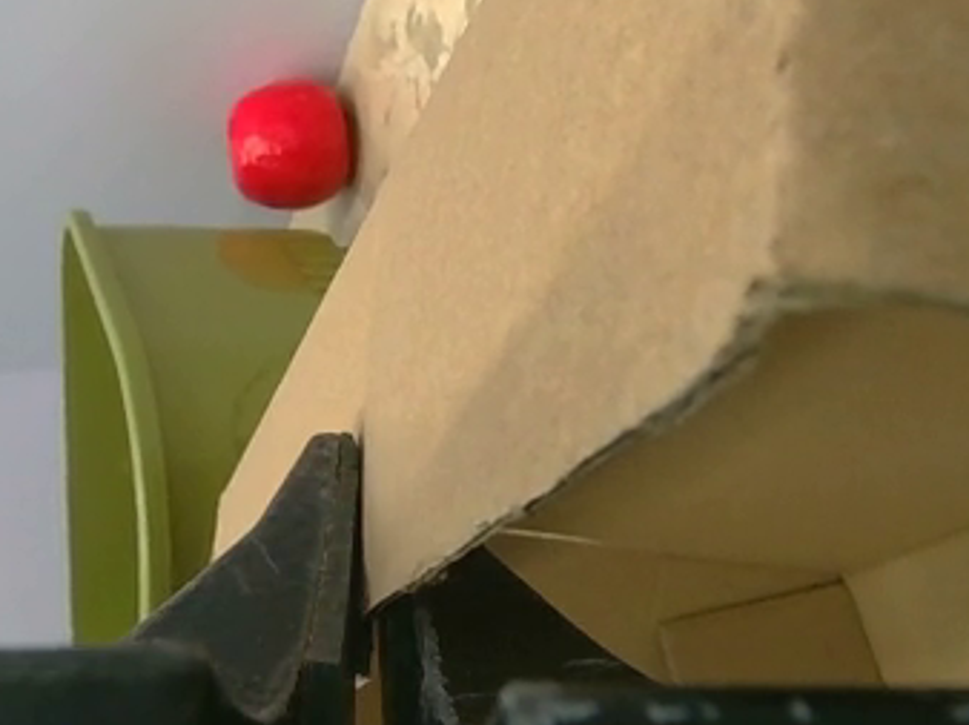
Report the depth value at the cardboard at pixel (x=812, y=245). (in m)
0.052
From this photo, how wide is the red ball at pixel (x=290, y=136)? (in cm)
6.9
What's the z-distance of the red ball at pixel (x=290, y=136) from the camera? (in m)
0.636
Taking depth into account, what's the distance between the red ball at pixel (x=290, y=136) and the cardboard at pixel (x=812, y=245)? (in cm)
59.8
